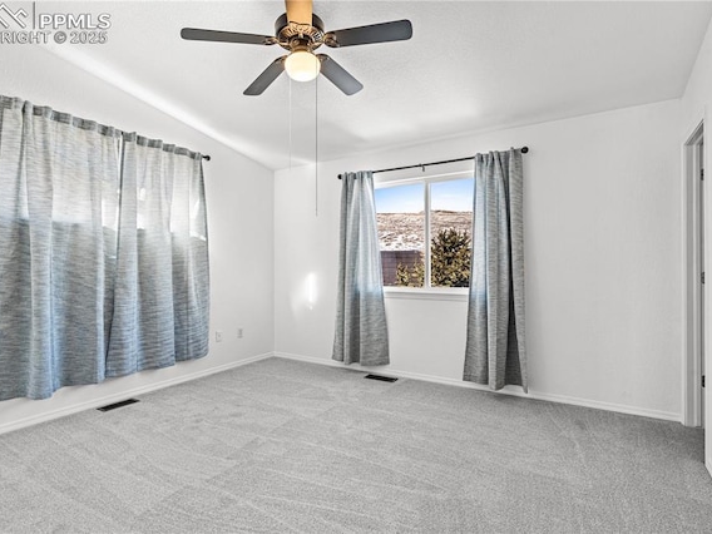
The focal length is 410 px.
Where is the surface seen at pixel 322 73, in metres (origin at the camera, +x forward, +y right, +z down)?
(2.46, -0.20, -1.16)

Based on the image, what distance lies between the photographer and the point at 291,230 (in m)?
5.18

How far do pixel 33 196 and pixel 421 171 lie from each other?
3.30 metres

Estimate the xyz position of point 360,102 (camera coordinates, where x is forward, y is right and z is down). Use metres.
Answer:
(3.49, 0.04, -1.40)

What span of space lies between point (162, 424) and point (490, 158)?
3.45m

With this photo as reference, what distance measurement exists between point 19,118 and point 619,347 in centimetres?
480

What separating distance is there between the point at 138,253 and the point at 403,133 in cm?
271

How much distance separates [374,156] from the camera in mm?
4551

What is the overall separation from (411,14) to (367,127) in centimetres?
149

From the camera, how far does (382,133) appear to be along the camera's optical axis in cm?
404

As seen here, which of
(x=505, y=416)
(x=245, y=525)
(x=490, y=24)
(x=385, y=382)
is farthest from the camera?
(x=385, y=382)

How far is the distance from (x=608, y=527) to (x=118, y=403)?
3.56m

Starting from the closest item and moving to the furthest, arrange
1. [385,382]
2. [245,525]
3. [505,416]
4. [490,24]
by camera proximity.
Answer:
[245,525]
[490,24]
[505,416]
[385,382]

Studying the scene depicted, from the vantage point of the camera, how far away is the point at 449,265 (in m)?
4.18

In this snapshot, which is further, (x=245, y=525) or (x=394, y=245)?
(x=394, y=245)

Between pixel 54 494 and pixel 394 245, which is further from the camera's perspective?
pixel 394 245

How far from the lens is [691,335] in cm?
296

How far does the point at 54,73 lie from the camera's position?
3180mm

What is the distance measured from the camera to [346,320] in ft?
14.7

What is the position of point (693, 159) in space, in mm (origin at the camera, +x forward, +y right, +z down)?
(2916, 2380, -756)

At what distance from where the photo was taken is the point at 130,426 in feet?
9.82

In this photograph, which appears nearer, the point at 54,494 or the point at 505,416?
the point at 54,494

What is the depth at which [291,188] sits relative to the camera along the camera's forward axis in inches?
204
